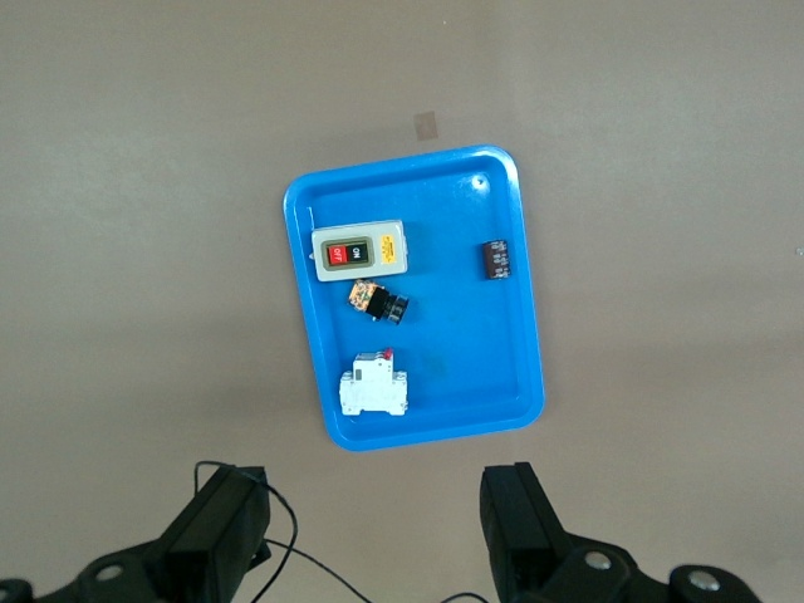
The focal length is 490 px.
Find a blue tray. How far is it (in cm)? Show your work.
Location: (465, 342)
Endpoints: (395, 159), (437, 439)
Span in the image = √((437 - 395)² + (439 - 159)²) = 283 px
Real span ≈ 33.0 cm
Distance from the camera = focal length · real span / span in the image = 490 · 33.0 / 283 = 57.1 cm
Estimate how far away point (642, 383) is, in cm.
60.0
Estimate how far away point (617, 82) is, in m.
0.54
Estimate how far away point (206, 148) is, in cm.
55.8
